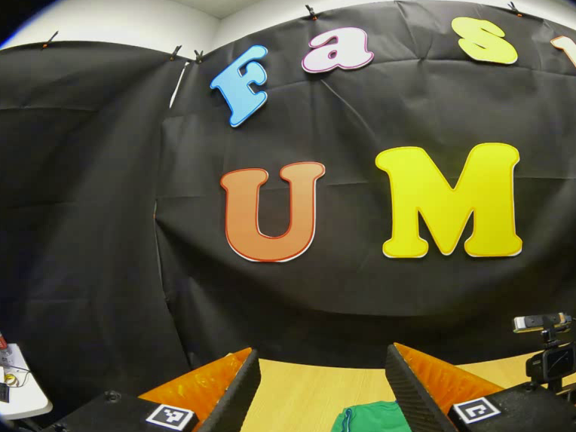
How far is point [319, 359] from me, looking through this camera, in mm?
Around 521 millimeters.

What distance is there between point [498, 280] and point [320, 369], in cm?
Around 48.6 centimeters.

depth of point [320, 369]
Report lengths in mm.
Around 477 millimeters.

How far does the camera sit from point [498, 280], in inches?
Around 13.7 inches.

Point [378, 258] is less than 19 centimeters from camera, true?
No.

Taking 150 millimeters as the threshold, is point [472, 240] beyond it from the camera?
Yes.

